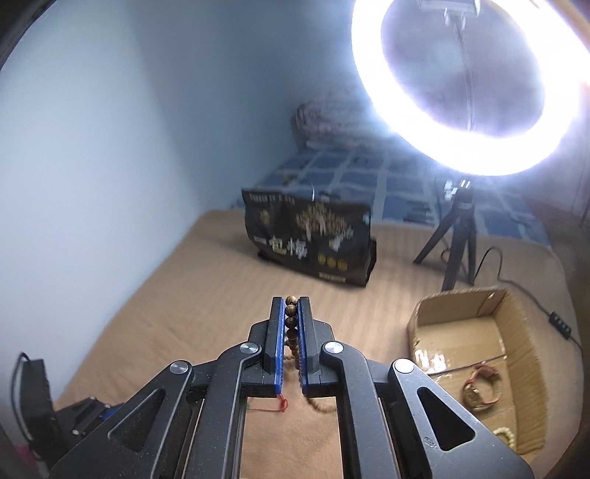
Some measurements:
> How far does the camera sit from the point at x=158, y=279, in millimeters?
around 466 mm
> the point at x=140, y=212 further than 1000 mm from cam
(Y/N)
N
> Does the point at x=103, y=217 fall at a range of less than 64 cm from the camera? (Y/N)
Y
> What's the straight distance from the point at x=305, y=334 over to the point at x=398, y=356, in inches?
around 9.6 in
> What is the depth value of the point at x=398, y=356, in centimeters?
around 25.2 cm
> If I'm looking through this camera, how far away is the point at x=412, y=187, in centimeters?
around 61.8 cm
